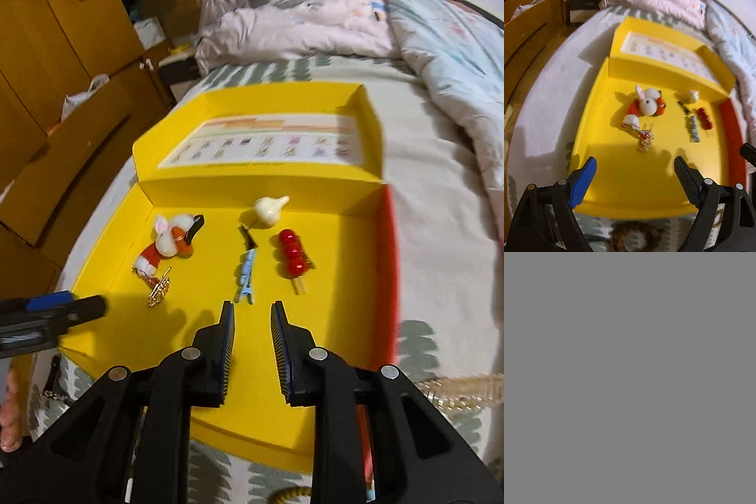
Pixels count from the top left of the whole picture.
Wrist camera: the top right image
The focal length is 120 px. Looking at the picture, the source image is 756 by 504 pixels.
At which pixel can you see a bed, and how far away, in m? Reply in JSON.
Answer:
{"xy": [541, 120], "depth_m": 0.181}

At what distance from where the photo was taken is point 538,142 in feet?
0.545

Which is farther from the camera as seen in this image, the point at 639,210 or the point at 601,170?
the point at 601,170

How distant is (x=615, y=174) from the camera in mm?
172

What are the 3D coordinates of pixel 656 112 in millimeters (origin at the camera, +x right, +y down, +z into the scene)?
(46, -25, 208)

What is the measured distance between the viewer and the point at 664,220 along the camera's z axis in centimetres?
16.2

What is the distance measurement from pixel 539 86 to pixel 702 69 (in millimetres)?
425

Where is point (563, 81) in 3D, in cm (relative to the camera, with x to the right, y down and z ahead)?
(-14.3, -9.4, 21.5)

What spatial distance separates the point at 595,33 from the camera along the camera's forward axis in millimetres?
295

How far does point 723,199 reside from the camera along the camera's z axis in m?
0.053

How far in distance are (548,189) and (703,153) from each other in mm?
256

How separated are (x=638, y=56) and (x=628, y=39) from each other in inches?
4.03

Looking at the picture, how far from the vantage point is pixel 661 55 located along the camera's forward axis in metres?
0.243

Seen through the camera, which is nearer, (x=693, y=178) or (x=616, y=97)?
(x=693, y=178)

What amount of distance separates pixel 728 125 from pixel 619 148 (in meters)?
0.281

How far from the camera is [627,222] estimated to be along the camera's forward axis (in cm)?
15.3

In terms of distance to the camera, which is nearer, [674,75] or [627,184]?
[627,184]

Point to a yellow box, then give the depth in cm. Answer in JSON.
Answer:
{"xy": [625, 186], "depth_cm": 16.7}

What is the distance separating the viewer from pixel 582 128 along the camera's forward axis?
0.141 m
